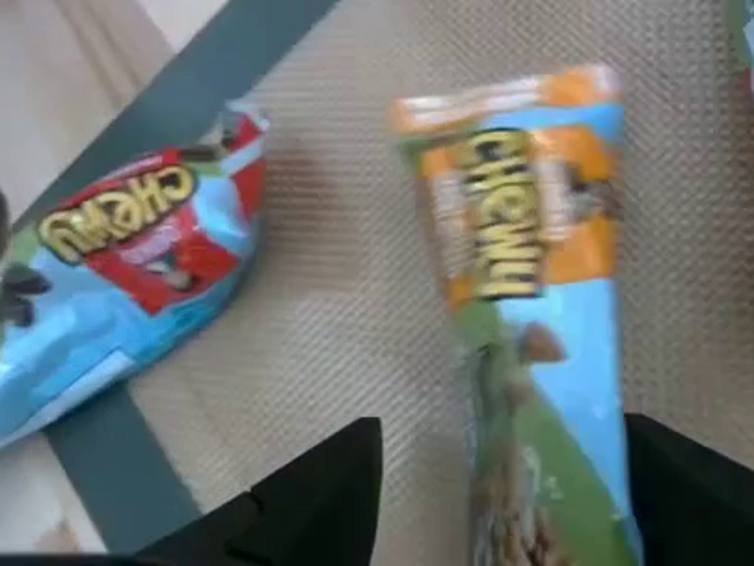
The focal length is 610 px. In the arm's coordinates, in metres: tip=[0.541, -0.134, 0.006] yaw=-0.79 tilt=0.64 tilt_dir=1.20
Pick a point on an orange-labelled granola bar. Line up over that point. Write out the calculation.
Orange-labelled granola bar: at (529, 354)
Going straight down, the gripper lands at: (505, 447)
Offset right in the picture ≈ 0.008 m
Offset up in the picture ≈ 0.012 m
Picture right, in the arm's axes = (cos(yaw), sin(yaw)) = (cos(-0.79), sin(-0.79)) = (0.704, -0.710)
Picture up, in the arm's axes = (-sin(yaw), cos(yaw)) = (0.710, 0.704)
Move = offset right · picture right + offset up · picture up = 0.008 · (0.704, -0.710) + 0.012 · (0.710, 0.704) = (0.014, 0.003) m
New position = tip + move = (0.541, -0.134) + (0.014, 0.003) = (0.555, -0.131) m
Length of the move = √(0.014² + 0.003²) = 0.014 m
Lined up already (within 0.02 m)? 0.014 < 0.02, so yes
